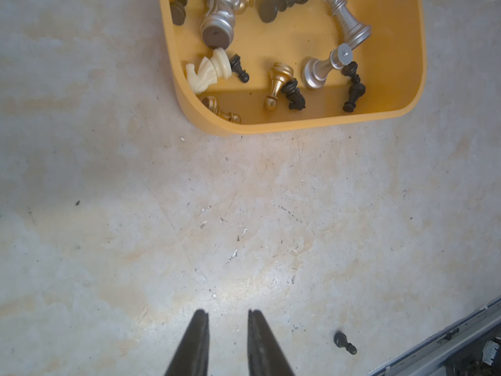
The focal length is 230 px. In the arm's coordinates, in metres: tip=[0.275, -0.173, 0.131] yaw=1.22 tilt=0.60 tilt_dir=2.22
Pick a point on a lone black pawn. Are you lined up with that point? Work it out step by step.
Lone black pawn: at (345, 343)
Where the gripper would land if it went straight down: (174, 248)
Error right in the image ≈ 0.193 m
Error up in the image ≈ -0.116 m
Image right, in the arm's axes = (cos(yaw), sin(yaw)) = (cos(1.22), sin(1.22)) = (0.344, 0.939)
Image up, in the arm's axes = (-sin(yaw), cos(yaw)) = (-0.939, 0.344)
Move = error right × image right + error up × image up = 0.193 × (0.344, 0.939) + (-0.116) × (-0.939, 0.344) = (0.175, 0.141) m
Goal = tip + move = (0.275, -0.173) + (0.175, 0.141) = (0.450, -0.032) m
Length of the move = √(0.175² + 0.141²) = 0.225 m
Lined up (within 0.02 m)? 0.225 ≥ 0.02, so no
